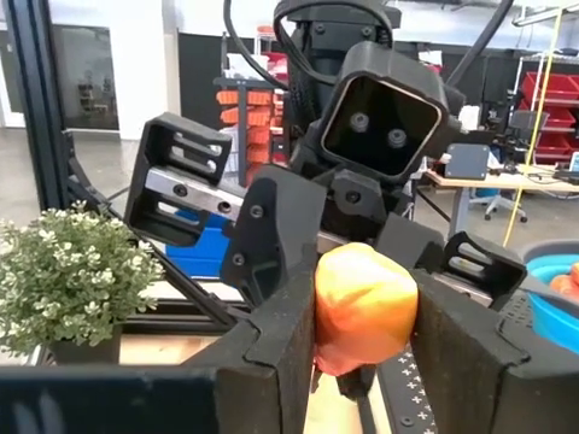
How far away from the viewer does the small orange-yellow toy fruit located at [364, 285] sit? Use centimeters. Estimated at 8.7cm.
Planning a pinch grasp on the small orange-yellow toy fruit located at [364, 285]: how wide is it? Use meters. I'd put it at 0.023m.
